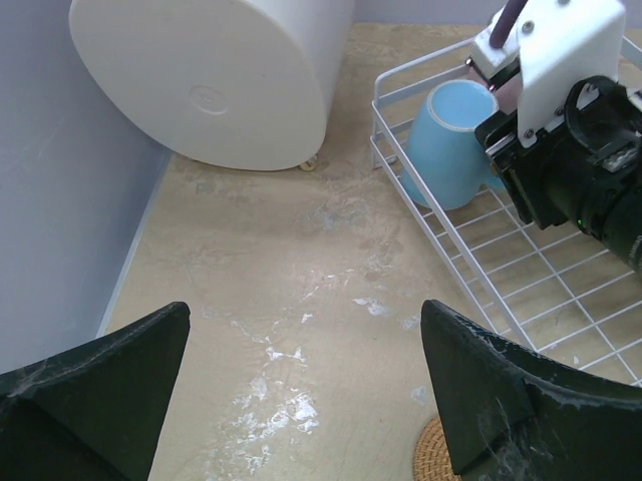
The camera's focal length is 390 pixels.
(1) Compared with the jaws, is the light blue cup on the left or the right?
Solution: right
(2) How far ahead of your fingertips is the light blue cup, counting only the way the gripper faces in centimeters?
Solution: roughly 19 cm
